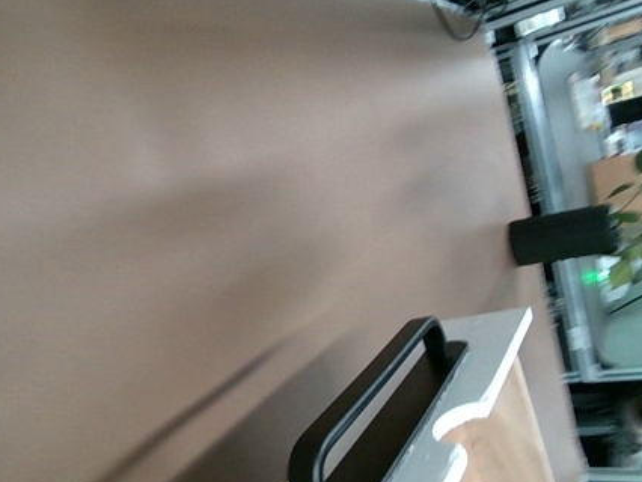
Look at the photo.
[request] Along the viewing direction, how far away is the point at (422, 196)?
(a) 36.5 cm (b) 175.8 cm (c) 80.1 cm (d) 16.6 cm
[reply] c
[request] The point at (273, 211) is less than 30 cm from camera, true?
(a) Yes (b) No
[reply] b
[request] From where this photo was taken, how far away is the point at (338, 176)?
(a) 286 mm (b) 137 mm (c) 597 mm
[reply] c
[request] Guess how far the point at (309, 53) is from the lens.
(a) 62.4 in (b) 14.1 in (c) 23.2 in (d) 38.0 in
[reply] c
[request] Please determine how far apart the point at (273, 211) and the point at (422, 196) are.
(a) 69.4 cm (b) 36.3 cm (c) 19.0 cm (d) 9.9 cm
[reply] b
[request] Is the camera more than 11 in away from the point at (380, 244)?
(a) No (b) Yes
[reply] b
